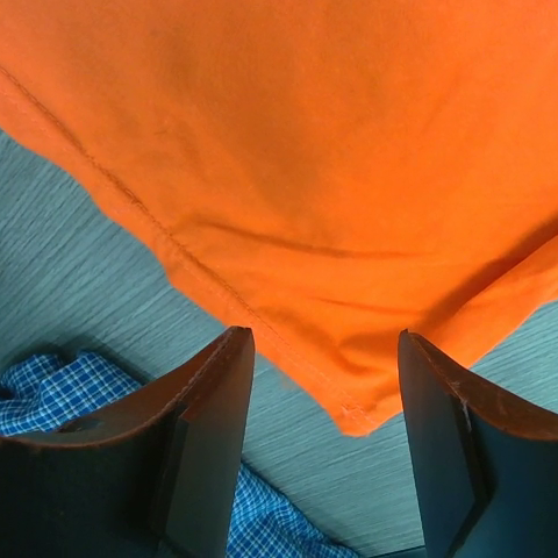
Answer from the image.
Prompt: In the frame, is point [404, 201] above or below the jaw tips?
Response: Above.

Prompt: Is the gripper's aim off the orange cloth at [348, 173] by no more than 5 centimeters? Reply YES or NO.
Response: YES.

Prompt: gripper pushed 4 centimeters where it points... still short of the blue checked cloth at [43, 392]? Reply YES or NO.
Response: NO.

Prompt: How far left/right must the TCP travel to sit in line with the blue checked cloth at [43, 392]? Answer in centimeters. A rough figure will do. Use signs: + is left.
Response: 14

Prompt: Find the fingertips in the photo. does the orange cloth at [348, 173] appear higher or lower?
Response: Higher.

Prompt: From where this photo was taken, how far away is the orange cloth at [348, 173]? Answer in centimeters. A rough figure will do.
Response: 17

